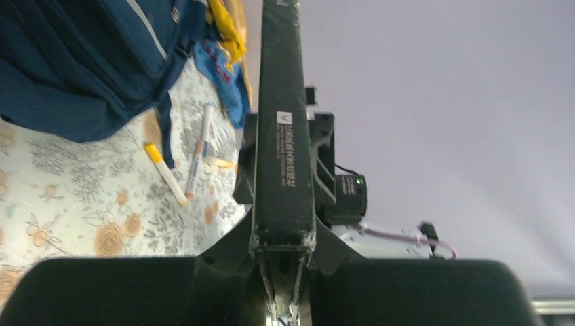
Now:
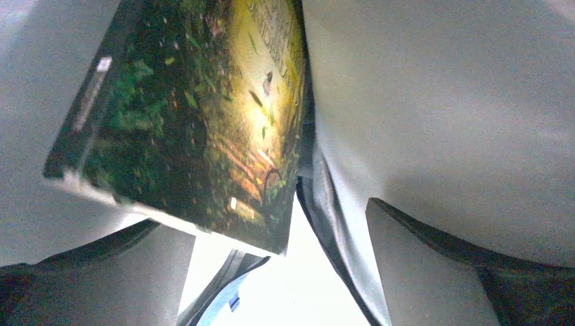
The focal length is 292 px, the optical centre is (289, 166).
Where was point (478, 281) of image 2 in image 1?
on the gripper
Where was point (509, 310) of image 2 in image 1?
on the gripper
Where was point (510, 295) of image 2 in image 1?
on the gripper
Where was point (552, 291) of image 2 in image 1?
on the gripper
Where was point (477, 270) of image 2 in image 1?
on the gripper
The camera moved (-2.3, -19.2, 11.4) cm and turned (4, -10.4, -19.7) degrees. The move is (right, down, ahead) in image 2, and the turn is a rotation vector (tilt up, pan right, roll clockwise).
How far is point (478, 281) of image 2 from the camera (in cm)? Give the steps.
Match in image 1: it moves with the camera, so can't triangulate
Estimated depth ≈ 6.3 cm
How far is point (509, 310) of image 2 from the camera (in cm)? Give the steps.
Match in image 1: it moves with the camera, so can't triangulate
Estimated depth ≈ 5.7 cm
